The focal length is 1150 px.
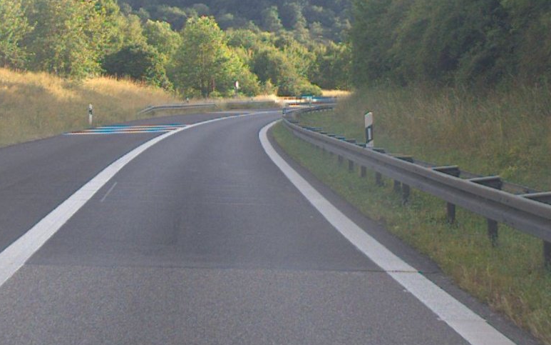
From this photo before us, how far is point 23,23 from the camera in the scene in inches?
2887

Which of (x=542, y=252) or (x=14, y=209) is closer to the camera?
(x=542, y=252)

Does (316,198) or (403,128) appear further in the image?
(403,128)

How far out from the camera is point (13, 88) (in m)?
55.8

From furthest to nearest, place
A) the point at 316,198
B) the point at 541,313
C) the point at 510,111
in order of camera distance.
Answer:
1. the point at 510,111
2. the point at 316,198
3. the point at 541,313

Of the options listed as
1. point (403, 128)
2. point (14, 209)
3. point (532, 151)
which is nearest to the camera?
point (14, 209)

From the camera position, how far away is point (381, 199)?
57.4ft

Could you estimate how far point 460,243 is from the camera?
11.9 metres

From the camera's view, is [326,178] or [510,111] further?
[510,111]

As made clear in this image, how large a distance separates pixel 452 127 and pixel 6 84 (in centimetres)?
3539

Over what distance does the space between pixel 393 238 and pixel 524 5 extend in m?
15.6

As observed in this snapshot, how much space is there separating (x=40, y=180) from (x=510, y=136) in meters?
9.76

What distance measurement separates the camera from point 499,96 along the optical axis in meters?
30.7

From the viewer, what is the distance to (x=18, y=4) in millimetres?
74784

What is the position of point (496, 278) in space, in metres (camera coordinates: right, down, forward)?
(1.88, 0.85, 9.99)

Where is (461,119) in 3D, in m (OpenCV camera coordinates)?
(4.45, -1.22, 27.82)

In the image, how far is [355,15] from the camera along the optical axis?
6002 centimetres

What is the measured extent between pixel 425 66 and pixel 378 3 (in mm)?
20616

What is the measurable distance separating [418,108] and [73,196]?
19613 mm

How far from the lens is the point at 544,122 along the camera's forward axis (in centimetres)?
2268

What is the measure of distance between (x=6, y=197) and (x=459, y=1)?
772 inches

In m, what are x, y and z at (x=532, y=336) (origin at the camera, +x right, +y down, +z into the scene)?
(1.68, 1.01, 7.73)

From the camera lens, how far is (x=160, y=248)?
11.7 m
